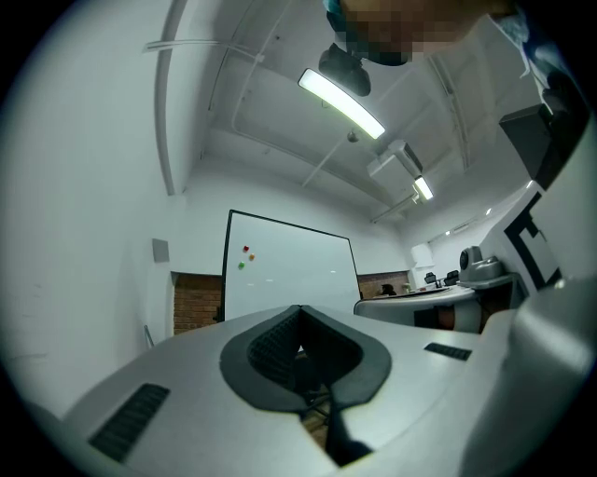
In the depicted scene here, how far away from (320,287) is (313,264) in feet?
0.594

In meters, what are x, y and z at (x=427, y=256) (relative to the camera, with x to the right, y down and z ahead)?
(4.525, 0.624, 3.932)

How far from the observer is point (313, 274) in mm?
1016

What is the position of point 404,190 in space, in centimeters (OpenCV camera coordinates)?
(206.9, -95.9, 231.7)

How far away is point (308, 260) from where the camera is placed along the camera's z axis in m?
1.038

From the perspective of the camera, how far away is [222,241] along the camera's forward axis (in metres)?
1.404

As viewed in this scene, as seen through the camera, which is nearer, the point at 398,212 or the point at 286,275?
the point at 286,275

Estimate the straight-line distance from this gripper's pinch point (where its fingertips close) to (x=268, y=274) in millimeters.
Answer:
748

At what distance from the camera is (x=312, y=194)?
8.406 ft

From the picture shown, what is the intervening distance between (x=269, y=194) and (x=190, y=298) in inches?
64.60

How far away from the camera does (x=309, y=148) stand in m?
1.970

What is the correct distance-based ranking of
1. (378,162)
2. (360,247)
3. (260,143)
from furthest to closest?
(360,247), (378,162), (260,143)

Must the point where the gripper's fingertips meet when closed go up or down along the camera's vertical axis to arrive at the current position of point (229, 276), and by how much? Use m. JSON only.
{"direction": "down", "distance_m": 0.143}

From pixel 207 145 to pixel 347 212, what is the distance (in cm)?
283.2

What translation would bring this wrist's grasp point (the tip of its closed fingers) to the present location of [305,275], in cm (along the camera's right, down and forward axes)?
(3.6, 20.2, 85.9)

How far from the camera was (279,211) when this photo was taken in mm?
1968

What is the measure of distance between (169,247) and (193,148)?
45.22 inches

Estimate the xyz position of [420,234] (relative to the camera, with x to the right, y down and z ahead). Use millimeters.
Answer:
(3765, -148, 3595)

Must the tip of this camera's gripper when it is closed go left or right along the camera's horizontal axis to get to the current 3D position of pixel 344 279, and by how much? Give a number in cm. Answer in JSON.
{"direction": "right", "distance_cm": 39.6}

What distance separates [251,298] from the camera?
0.705 metres

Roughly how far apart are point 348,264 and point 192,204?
179.1cm

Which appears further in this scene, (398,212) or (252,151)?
(398,212)

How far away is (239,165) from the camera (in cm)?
189.6

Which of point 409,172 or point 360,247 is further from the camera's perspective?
point 360,247

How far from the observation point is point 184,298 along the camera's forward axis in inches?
43.02

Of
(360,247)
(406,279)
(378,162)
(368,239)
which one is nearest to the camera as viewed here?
(378,162)

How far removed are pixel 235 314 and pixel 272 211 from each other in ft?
4.887
